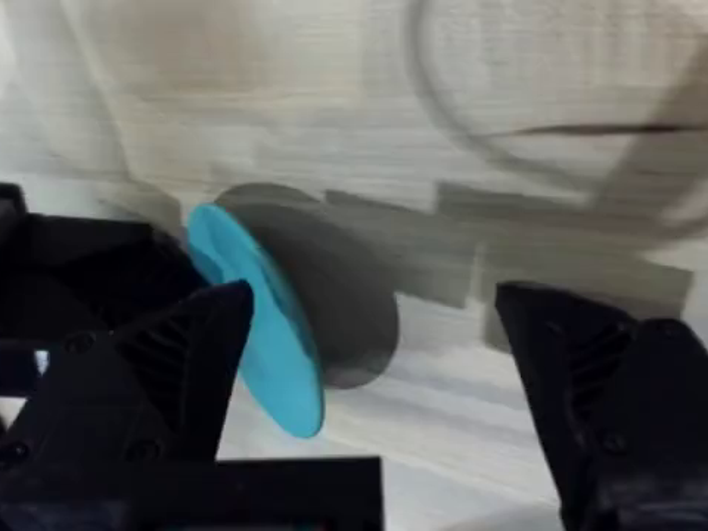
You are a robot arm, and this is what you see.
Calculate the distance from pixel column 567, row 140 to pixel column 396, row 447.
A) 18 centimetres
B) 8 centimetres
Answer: A
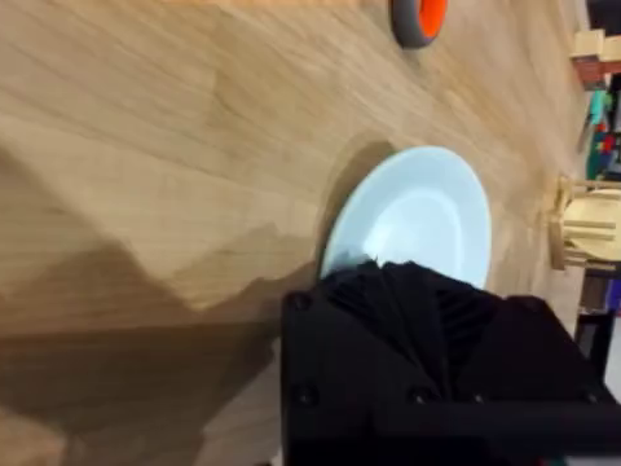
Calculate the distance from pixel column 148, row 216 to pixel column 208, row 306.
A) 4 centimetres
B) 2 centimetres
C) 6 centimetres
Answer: A
